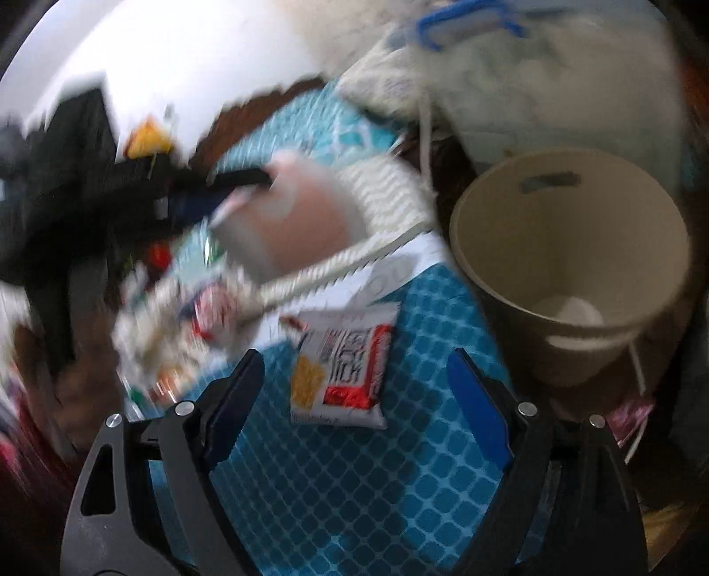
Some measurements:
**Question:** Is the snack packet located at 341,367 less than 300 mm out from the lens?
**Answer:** yep

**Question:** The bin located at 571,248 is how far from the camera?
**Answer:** 25.5 cm

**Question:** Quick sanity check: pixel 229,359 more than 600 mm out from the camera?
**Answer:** nope

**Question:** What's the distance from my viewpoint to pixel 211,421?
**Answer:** 6.6 cm

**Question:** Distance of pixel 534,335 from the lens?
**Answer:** 15.3 cm

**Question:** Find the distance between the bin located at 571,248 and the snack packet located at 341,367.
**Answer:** 30.6 cm

